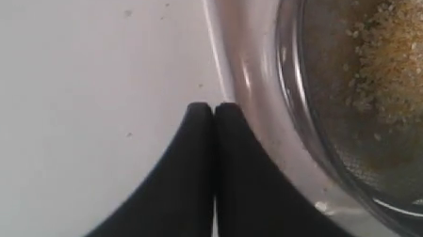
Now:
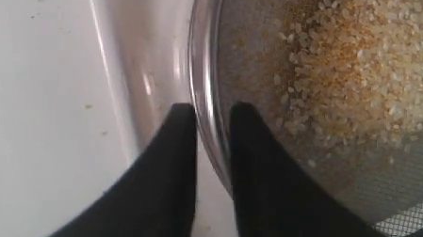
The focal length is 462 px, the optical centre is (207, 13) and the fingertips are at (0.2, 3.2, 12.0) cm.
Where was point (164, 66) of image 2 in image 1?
[256, 55]
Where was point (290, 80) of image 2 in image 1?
[356, 68]
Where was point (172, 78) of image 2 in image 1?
[263, 64]
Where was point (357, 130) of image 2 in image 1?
[414, 110]
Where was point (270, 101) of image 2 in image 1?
[341, 84]
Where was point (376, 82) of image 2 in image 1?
out of view
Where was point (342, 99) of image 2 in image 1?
[400, 83]
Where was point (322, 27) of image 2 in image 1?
[381, 26]
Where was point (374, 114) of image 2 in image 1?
out of view
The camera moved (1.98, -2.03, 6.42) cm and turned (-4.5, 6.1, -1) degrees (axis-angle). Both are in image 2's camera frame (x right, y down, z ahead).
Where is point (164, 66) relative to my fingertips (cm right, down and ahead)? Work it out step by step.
In image 1: (256, 55)
Lens distortion: small
With the camera's turn undone = (256, 55) rotated by (4.5, -6.1, 1) degrees = (206, 19)
Parallax in y = 19 - 66 = -47 px
Pixels from centre = 19 - 13 = 6 px
Depth = (focal length · move down - pixels from centre · move ahead) / parallax = (462 · (-2.03) - 6 · 6.42) / (-47) = (-937.86 - 38.52) / (-47) = -976.38 / (-47) = 20.8 cm
Right of the camera = (x - centre x) · depth / focal length = (164 - 207) · 20.8 / 462 = -1.9 cm
Down from the camera = (y - centre y) · depth / focal length = (66 - 13) · 20.8 / 462 = 2.4 cm
Offset = (right, down, depth) - fingertips = (-1.9, 2.4, 20.8) - (0.2, 3.2, 12.0) = (-2.1, -0.8, 8.8) cm
Between the fingers? no
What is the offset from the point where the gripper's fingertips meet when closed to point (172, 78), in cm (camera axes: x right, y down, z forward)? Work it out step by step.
In image 1: (263, 64)
Lens distortion: small
With the camera's turn undone = (263, 64) rotated by (4.5, -6.1, 1) degrees = (213, 28)
Parallax in y = 28 - 78 = -50 px
Pixels from centre = 28 - 13 = 15 px
Depth = (focal length · move down - pixels from centre · move ahead) / parallax = (462 · (-2.03) - 15 · 6.42) / (-50) = (-937.86 - 96.3) / (-50) = -1034.16 / (-50) = 20.7 cm
Right of the camera = (x - centre x) · depth / focal length = (172 - 207) · 20.7 / 462 = -1.6 cm
Down from the camera = (y - centre y) · depth / focal length = (78 - 13) · 20.7 / 462 = 2.9 cm
Offset = (right, down, depth) - fingertips = (-1.6, 2.9, 20.7) - (0.2, 3.2, 12.0) = (-1.8, -0.3, 8.7) cm
Between the fingers? no
